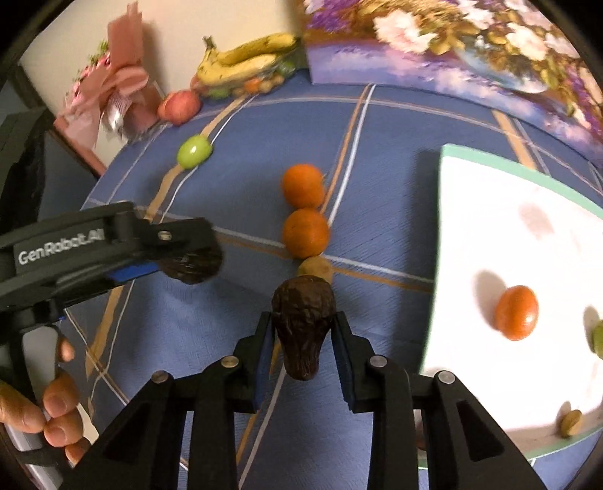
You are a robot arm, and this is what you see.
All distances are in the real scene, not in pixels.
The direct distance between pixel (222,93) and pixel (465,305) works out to 49 centimeters.
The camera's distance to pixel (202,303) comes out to 18 centimeters.
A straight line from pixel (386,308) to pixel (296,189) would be 11 centimeters long.
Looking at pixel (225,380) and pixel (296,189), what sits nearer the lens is pixel (225,380).
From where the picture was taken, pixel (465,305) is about 13 centimeters away.
